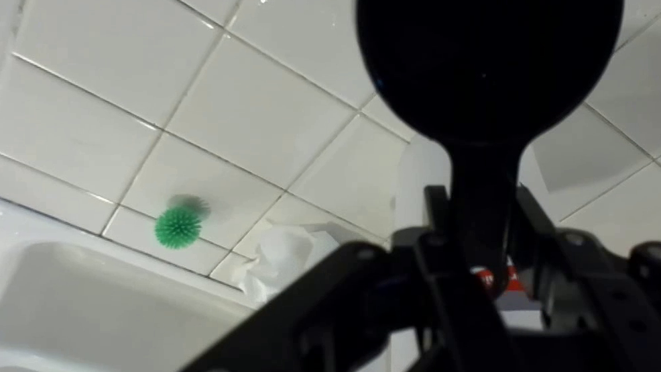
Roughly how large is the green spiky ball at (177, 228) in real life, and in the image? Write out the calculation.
Real size ≈ 3.7 cm
Edge pixels: (177, 206), (177, 248)
Size in the image = 248 - 206 = 42 px
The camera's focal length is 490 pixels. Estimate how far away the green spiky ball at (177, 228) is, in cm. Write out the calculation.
Depth = focal length × real size / size in the image = 490 × 3.7 / 42 = 43.2 cm
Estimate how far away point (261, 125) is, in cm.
38.8
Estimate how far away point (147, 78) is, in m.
0.359
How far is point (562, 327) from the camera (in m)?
0.114
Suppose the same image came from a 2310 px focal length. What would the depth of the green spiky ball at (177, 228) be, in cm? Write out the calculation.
Depth = focal length × real size / size in the image = 2310 × 3.7 / 42 = 203.5 cm
